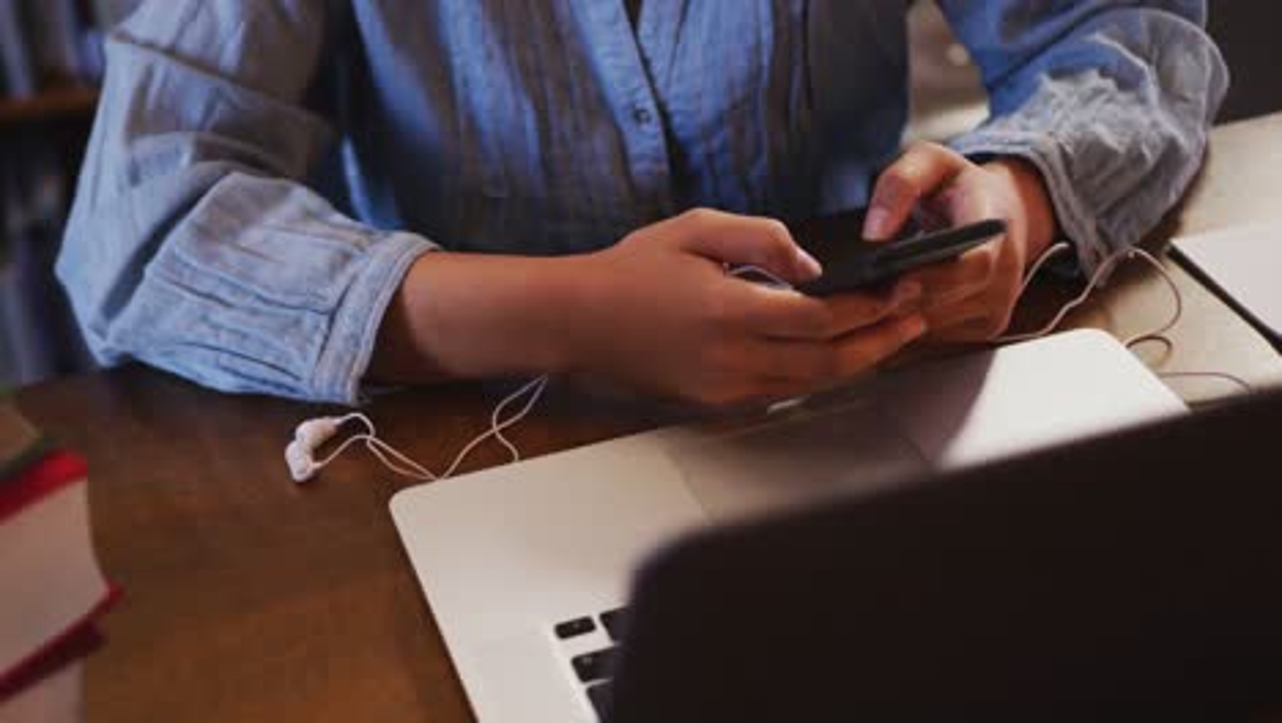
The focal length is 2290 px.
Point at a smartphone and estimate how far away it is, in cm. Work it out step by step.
Position in the image: (880, 256)
Opposite edges: (806, 250), (1003, 231)
Size in pixels = √((1003 − 806)² + (250 − 231)²) = 198 px
Physical size ≈ 10.8 cm
Distance from the camera = focal length × physical size ÷ size in pixels = 2290 × 10.8 ÷ 198 = 124.9 cm
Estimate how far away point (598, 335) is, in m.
1.355
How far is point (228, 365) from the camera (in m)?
1.382
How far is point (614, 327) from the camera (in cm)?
134.7
